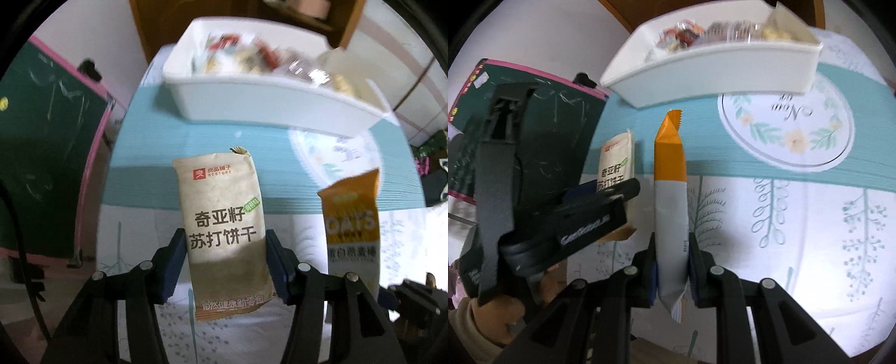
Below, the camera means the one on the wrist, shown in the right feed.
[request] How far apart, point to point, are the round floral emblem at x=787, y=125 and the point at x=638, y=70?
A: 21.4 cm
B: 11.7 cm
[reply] A
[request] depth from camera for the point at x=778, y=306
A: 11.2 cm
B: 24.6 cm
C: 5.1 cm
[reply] C
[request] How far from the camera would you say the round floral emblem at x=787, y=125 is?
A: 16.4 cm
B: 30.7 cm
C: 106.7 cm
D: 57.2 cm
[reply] A
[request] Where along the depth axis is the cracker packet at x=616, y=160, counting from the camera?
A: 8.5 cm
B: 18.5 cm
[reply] B
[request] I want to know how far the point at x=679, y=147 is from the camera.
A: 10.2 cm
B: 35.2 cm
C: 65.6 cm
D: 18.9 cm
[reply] A
